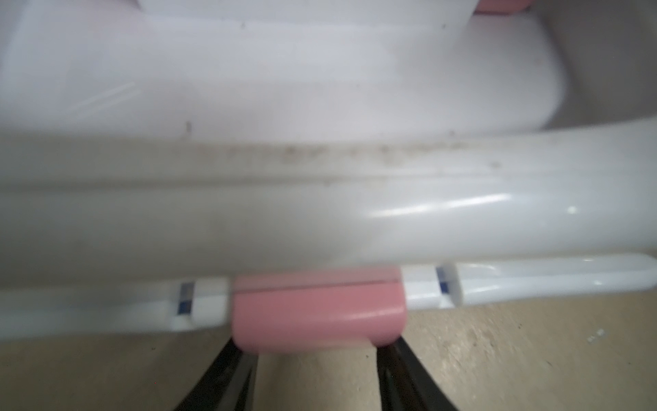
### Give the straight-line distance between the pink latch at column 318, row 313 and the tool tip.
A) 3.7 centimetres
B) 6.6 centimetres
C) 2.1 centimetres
A)

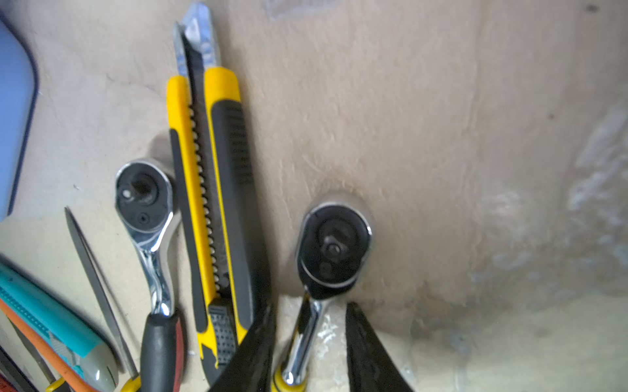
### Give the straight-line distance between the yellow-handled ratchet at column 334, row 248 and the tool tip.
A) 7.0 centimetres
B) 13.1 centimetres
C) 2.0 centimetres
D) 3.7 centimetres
D)

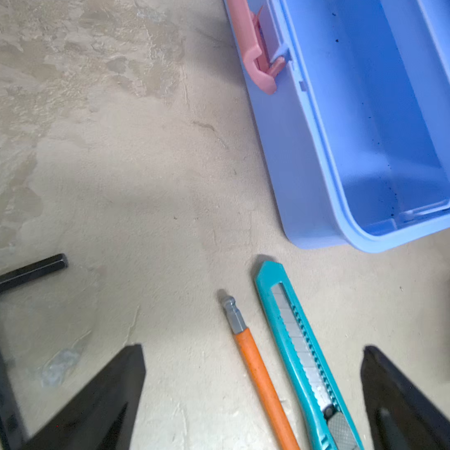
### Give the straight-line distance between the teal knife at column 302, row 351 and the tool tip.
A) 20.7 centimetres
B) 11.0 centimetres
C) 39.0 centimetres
B)

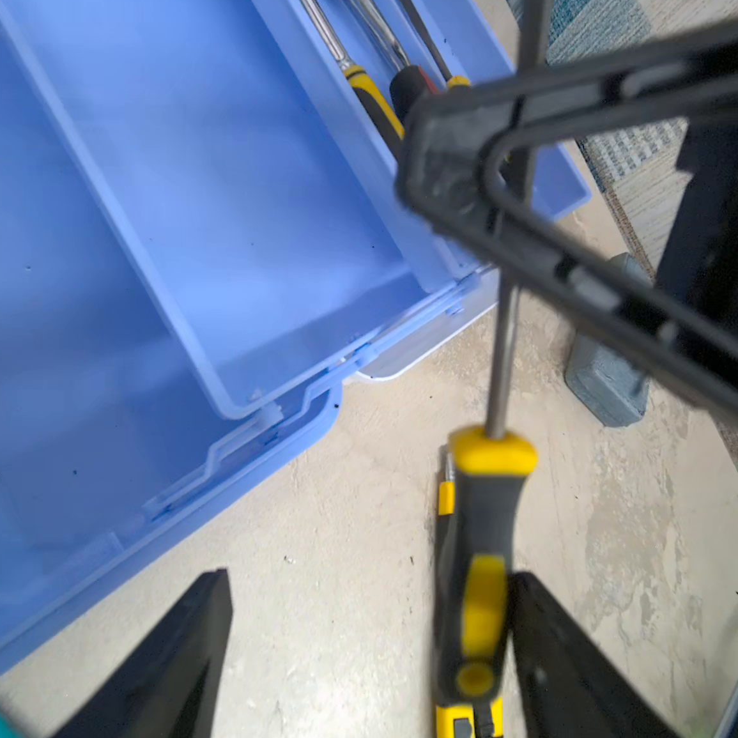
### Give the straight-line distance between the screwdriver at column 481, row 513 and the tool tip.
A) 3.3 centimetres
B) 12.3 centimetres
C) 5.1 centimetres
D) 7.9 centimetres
A)

